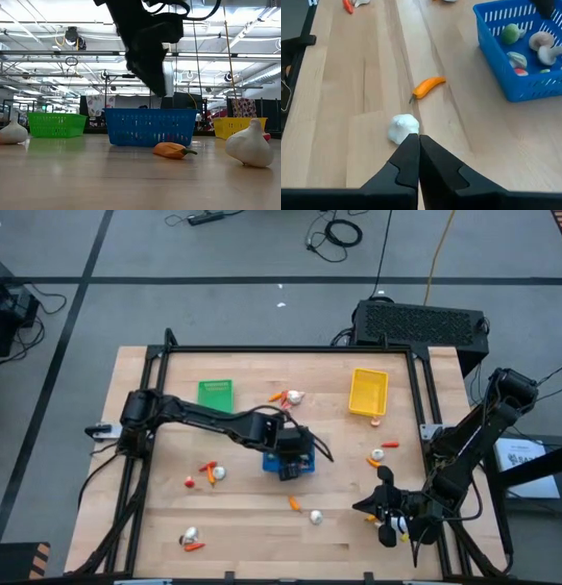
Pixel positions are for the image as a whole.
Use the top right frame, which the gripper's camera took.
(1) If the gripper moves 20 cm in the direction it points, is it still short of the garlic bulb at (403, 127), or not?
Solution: no
